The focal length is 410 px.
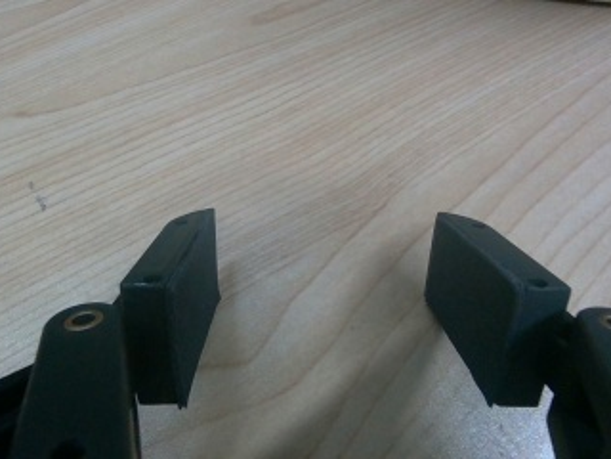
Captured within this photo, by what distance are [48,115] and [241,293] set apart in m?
0.090

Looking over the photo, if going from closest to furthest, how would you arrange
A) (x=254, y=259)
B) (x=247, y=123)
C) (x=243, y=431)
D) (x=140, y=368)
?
1. (x=140, y=368)
2. (x=243, y=431)
3. (x=254, y=259)
4. (x=247, y=123)

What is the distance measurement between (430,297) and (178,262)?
2.52 inches

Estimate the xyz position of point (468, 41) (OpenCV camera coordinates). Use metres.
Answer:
(0.061, -0.071, 0.158)

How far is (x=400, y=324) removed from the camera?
0.339ft

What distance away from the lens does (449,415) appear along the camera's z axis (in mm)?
94

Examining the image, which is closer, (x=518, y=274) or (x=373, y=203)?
(x=518, y=274)

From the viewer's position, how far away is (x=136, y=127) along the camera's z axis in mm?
129

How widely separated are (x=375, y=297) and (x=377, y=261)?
0.010 m

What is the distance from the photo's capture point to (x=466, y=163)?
0.423 feet

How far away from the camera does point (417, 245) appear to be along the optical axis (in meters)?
0.114

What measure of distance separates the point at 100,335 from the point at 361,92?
0.114m

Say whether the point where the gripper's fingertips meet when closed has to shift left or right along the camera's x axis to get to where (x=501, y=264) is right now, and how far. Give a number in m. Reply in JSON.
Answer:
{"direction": "right", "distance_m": 0.028}

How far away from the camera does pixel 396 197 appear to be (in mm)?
122

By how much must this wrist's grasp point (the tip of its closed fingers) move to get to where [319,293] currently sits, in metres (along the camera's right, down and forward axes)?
(-0.001, 0.010, -0.007)

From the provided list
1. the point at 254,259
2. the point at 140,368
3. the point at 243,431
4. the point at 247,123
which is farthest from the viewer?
the point at 247,123

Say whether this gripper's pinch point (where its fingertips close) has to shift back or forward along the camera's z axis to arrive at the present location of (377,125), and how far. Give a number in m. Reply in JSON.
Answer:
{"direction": "forward", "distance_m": 0.022}

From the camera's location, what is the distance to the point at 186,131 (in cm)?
13.0

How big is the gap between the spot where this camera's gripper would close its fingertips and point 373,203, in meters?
0.021

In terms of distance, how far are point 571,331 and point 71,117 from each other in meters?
0.144

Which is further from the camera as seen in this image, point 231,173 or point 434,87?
point 434,87

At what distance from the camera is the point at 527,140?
135 millimetres

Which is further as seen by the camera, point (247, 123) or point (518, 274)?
point (247, 123)

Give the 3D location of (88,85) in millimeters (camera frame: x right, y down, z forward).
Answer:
(-74, -50, 138)

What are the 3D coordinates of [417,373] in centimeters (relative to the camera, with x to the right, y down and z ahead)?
(2.6, 3.4, 9.8)

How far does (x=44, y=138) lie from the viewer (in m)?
0.126

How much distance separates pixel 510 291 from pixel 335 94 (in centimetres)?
9.4
